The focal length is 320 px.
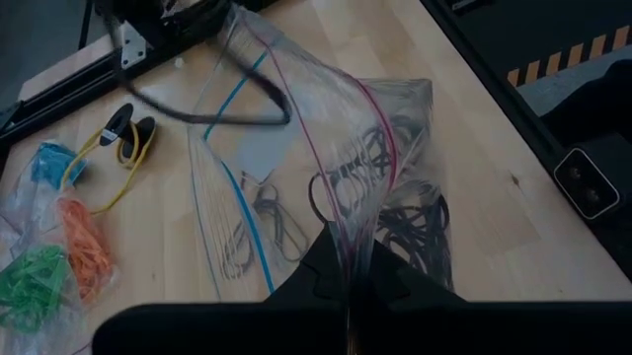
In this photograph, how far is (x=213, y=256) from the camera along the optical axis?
0.33 meters

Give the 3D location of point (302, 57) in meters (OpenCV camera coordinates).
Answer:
(-0.020, -0.155, 0.402)

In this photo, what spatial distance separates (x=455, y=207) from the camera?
0.877ft

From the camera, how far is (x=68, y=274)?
34.5 centimetres

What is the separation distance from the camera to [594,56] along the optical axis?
38.72 inches

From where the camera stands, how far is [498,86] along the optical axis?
0.30m

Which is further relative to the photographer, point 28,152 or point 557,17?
point 557,17

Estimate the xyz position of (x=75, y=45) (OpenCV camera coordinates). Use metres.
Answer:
(-1.743, -0.970, 2.272)

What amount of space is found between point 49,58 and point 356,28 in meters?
2.90

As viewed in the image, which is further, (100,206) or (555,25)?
(555,25)

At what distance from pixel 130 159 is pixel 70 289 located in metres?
0.17

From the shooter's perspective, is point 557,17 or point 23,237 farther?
point 557,17

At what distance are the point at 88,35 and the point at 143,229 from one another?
2.61m

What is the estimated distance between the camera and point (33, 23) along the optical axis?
2738 mm

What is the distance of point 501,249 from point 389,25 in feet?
0.92

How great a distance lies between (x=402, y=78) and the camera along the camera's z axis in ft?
1.11

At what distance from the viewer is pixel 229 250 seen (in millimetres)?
324

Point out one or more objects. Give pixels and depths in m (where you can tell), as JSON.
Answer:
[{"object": "zip strip", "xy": [352, 242], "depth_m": 0.089}, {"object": "black rubber band", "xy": [231, 119]}]
